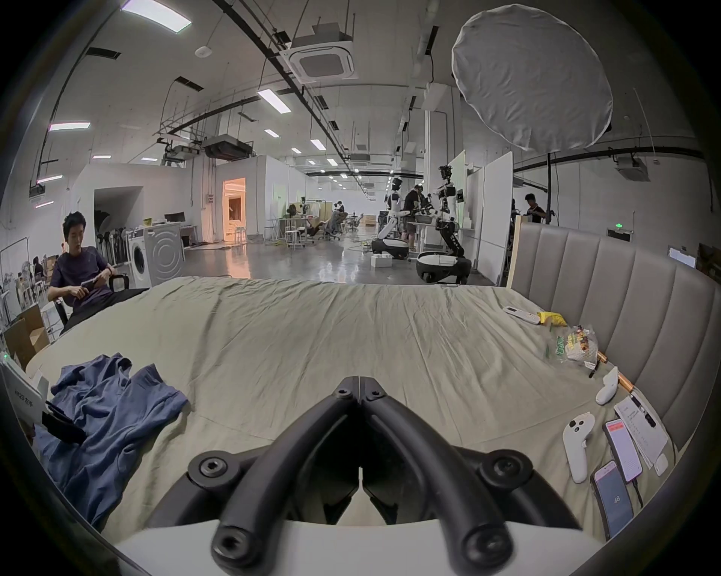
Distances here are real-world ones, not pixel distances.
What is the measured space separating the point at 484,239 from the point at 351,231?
4.720 m

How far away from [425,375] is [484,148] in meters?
7.630

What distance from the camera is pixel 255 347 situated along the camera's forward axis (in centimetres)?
46.6

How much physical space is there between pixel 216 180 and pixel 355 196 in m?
5.145

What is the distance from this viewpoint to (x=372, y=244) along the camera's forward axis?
404.1 cm

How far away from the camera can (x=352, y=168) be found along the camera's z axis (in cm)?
691.6

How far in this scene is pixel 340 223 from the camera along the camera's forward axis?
21.587 ft

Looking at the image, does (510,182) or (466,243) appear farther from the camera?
(466,243)

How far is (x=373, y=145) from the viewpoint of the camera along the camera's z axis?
21.876 ft

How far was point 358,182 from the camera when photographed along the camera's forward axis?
6.702 metres

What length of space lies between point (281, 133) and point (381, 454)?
27.516 feet

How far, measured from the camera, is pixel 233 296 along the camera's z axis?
770mm

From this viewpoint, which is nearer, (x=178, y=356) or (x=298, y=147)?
(x=178, y=356)

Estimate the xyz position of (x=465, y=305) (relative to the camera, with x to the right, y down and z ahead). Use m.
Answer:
(0.397, 0.065, 0.749)

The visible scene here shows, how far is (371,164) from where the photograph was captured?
6.893 m

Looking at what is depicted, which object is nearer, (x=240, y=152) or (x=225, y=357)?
(x=225, y=357)

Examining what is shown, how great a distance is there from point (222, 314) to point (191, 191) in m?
7.843

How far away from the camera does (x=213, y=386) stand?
32.1cm

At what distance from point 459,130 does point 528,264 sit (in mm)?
6175

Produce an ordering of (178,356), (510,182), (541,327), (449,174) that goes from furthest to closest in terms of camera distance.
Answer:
1. (449,174)
2. (510,182)
3. (541,327)
4. (178,356)

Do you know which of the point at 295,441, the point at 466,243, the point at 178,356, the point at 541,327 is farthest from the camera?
the point at 466,243

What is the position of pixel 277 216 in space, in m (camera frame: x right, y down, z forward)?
(-2.906, -2.526, 6.828)

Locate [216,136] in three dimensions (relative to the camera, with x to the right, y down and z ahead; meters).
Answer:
(-4.395, -4.624, 4.394)
